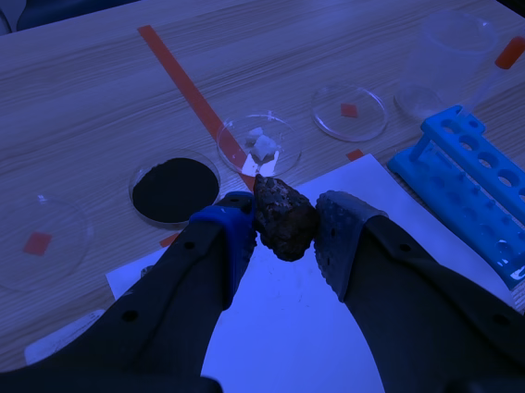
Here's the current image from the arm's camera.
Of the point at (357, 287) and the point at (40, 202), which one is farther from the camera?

the point at (40, 202)

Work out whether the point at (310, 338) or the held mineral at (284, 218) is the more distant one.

the point at (310, 338)

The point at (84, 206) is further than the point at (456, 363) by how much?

26.3 cm

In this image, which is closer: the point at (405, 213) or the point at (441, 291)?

the point at (441, 291)

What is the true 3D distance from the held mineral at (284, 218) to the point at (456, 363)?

7.7 cm

